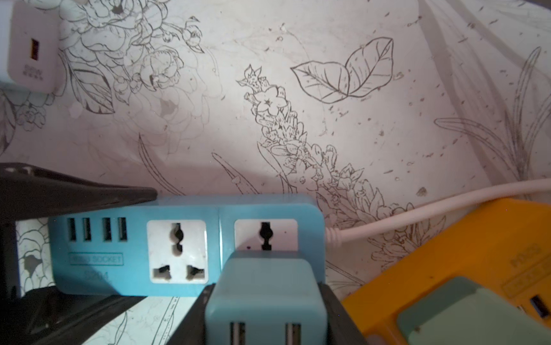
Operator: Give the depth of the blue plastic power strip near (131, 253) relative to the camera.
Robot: 11.6 centimetres or so.
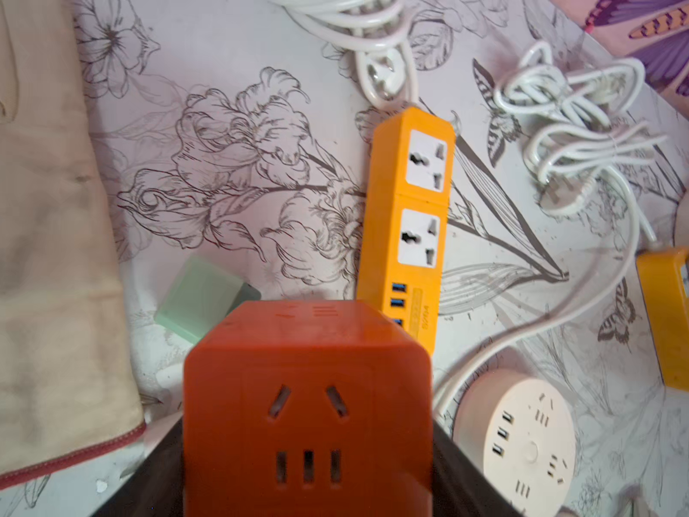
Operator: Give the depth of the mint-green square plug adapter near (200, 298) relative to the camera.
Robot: 16.3 centimetres or so.
